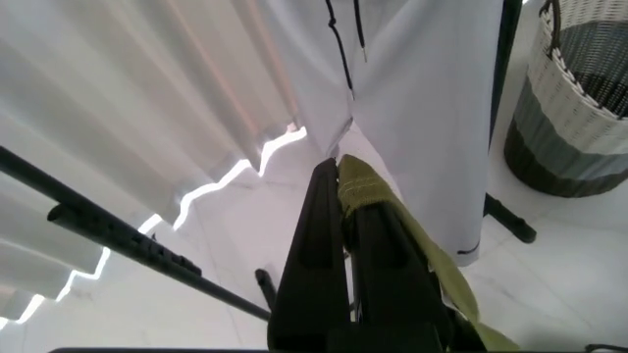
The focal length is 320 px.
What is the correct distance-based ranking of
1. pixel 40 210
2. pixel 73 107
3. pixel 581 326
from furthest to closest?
pixel 40 210
pixel 73 107
pixel 581 326

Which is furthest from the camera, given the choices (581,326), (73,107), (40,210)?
(40,210)

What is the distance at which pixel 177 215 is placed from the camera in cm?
129.9

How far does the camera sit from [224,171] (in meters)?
1.321

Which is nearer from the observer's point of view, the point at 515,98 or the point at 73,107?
the point at 73,107

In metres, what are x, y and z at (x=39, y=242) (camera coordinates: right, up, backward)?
(-0.950, -0.228, -1.104)

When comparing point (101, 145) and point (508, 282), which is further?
point (101, 145)

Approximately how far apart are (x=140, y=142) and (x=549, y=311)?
4.221 ft

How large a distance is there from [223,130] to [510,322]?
1.068m

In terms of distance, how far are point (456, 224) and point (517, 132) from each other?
1.670ft

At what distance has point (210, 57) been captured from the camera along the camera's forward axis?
1002 mm

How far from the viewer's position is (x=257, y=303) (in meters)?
1.018

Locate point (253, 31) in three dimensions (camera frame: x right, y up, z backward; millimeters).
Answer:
(-184, 462, -1007)

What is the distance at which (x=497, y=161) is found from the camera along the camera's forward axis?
105.6 centimetres

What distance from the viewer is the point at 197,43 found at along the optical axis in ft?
3.149

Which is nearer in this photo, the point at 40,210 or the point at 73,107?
the point at 73,107

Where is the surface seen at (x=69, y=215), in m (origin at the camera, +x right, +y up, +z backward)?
(-0.302, -0.047, -0.394)

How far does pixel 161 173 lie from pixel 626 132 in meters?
1.300

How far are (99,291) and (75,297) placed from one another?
0.115 meters

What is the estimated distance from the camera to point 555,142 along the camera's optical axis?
0.737m

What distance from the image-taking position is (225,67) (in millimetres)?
1045

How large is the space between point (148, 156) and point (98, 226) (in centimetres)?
76.4

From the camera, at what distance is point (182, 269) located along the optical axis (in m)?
0.565
